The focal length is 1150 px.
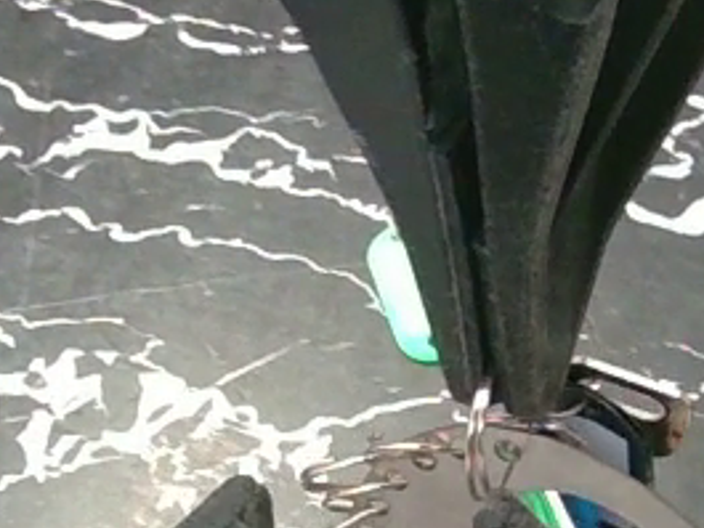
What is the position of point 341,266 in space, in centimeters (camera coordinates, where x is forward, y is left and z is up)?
(35.7, 0.3, -0.1)

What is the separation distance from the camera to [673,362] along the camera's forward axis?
0.317 m

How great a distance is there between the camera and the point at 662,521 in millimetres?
166

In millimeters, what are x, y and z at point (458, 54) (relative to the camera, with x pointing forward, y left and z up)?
(128, -12, 23)

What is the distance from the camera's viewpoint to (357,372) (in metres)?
0.331

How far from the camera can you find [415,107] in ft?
0.428

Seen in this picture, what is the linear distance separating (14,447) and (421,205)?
0.227m

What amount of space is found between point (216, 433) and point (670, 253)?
144 millimetres

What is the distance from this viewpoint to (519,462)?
167 millimetres

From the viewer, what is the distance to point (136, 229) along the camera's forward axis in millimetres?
380

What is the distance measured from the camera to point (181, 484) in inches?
12.50

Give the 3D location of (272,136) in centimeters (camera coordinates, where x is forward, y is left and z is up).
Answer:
(39.7, 2.7, 4.2)

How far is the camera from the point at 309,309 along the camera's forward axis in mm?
349

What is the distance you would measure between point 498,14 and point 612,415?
0.082 m

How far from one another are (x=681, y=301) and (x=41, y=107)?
23.9 cm

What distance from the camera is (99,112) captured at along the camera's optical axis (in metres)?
0.419
